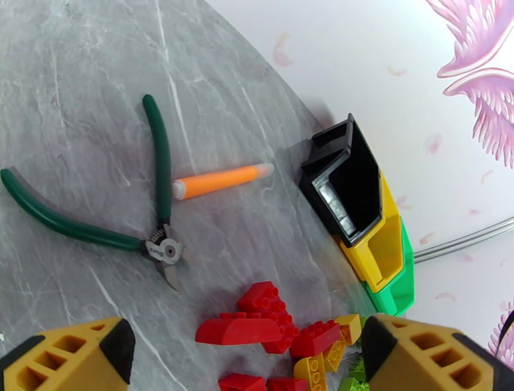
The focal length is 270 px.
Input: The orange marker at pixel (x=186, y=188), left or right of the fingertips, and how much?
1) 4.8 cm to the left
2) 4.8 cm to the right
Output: 1)
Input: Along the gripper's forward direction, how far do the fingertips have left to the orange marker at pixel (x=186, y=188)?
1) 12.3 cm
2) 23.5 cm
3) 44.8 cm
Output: 1)
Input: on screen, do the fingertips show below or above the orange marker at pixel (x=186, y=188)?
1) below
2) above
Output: 1)
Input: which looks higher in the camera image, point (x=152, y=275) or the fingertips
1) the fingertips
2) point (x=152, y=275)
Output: 2)
